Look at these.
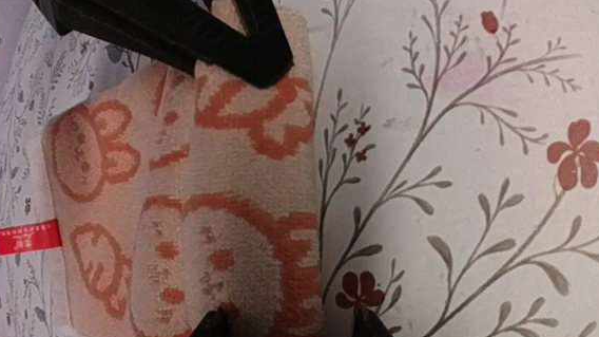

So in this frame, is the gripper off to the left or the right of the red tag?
right
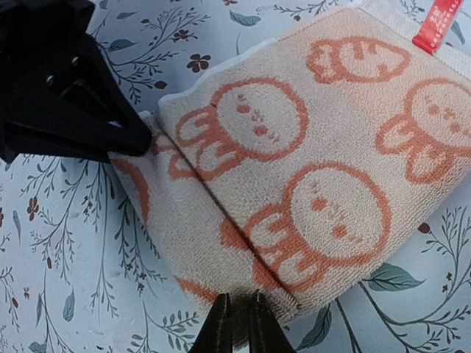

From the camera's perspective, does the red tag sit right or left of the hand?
right
